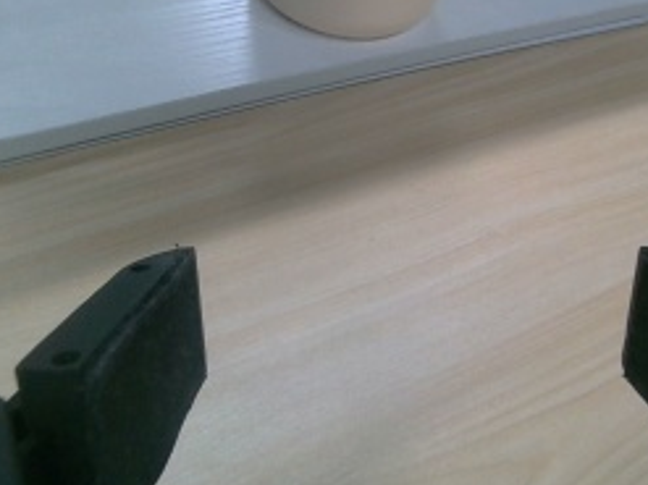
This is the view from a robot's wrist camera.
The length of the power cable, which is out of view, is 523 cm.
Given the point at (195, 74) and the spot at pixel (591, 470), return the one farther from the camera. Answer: point at (195, 74)
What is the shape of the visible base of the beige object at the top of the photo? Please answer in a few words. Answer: Rounded and curved
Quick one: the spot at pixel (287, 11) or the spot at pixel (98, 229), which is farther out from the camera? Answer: spot at pixel (287, 11)
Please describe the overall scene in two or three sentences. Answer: The photo looks down at a light wood-grain surface, with the dark jaws of a gripper visible at the left and right edges. A pale grey-white surface with a straight edge crosses the top of the view, and the lower part of a beige object rests on it.
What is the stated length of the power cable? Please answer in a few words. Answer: 523 cm
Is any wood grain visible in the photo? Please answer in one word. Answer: Yes
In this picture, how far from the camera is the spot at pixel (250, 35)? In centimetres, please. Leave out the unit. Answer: 23.6
